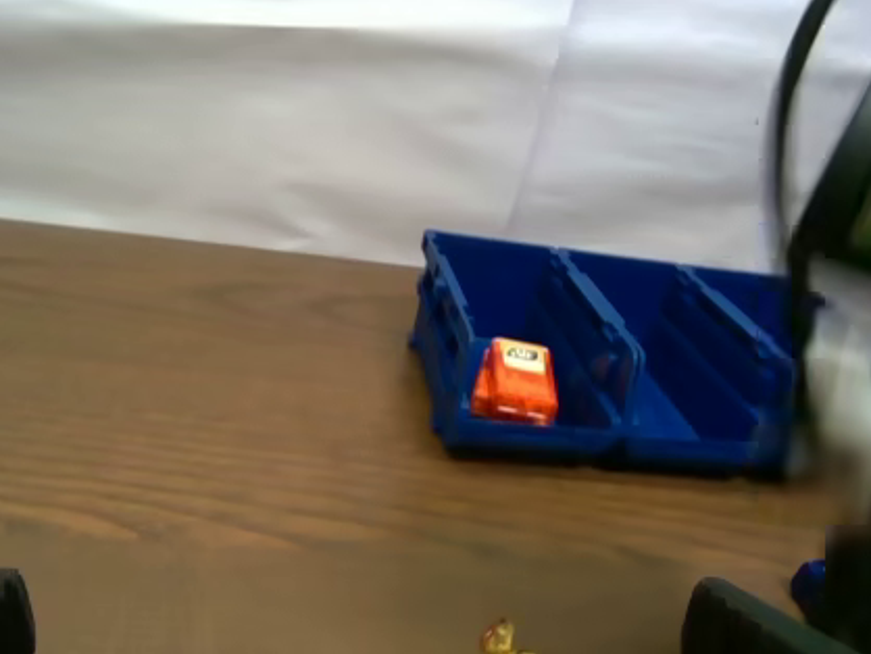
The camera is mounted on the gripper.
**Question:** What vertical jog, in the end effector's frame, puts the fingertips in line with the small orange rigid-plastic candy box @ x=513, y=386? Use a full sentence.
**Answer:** The gripper's vertical error to the small orange rigid-plastic candy box @ x=513, y=386, expressed in its own frame, is 108 mm down.

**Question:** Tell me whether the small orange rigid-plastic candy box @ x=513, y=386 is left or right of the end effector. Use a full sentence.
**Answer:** From the hand's current position, the small orange rigid-plastic candy box @ x=513, y=386 is to the right.

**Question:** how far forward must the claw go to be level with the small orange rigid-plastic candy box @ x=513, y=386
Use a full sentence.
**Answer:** The small orange rigid-plastic candy box @ x=513, y=386 lies ahead of the gripper tips, along the gripper axis, by 277 mm.

